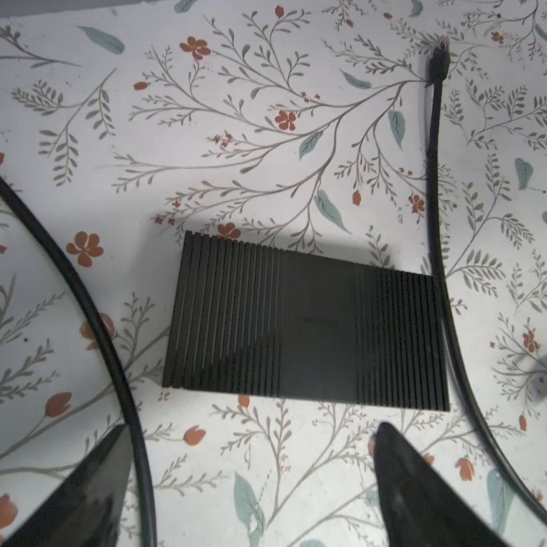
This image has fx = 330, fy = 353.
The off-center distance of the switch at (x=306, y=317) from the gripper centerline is 2.8 centimetres right.
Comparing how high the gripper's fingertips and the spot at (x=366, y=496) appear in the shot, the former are higher.
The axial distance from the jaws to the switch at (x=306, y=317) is 6.7 centimetres.
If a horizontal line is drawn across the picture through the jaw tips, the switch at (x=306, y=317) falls above it.
